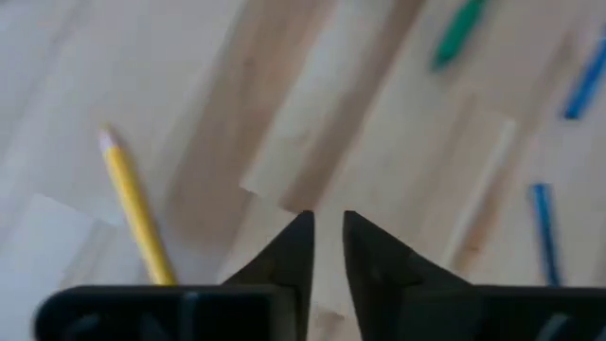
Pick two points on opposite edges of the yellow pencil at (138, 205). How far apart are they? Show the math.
True span ≈ 1.1 cm
Edge pixels: (125, 211), (146, 203)
Apparent span = √((146 - 125)² + (211 - 203)²) = 22 px
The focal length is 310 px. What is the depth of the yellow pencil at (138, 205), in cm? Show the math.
Depth = focal length × true span / apparent span = 310 × 1.1 / 22 = 15.5 cm
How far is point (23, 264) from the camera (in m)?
0.150
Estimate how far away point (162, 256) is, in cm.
15.9
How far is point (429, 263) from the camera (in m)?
0.069
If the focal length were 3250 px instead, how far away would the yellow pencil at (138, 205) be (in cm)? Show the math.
Depth = focal length × true span / apparent span = 3250 × 1.1 / 22 = 162.5 cm
